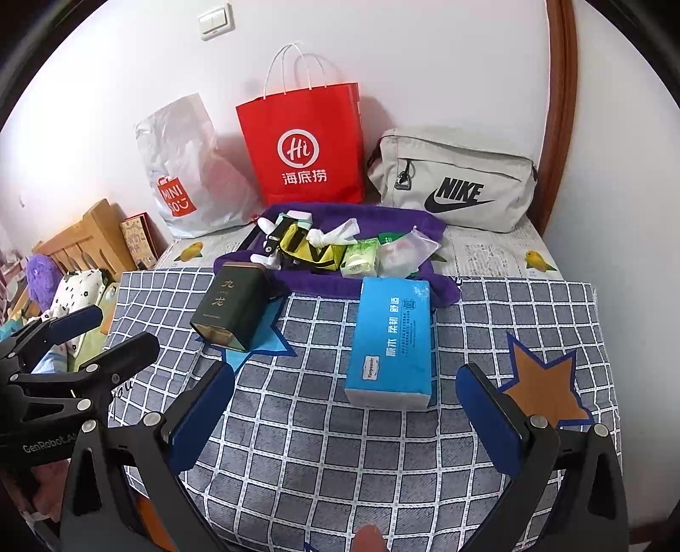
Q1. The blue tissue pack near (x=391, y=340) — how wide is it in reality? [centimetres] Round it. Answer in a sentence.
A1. The estimated width of the blue tissue pack near (x=391, y=340) is 9 centimetres.

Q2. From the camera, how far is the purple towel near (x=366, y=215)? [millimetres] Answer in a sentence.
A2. The purple towel near (x=366, y=215) sits 511 millimetres from the camera.

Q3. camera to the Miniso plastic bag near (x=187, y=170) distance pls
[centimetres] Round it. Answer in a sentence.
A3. The Miniso plastic bag near (x=187, y=170) appears at a camera distance of 41 centimetres.

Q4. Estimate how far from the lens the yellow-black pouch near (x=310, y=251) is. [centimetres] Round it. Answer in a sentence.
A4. Measured from the camera, the yellow-black pouch near (x=310, y=251) is 43 centimetres away.

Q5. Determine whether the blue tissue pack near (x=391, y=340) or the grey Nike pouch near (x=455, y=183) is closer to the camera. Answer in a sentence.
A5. In the comparison between the blue tissue pack near (x=391, y=340) and the grey Nike pouch near (x=455, y=183), the closer to the camera is the blue tissue pack.

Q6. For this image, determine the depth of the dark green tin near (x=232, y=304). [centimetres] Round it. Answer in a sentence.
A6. From the lens, the dark green tin near (x=232, y=304) is about 33 centimetres away.

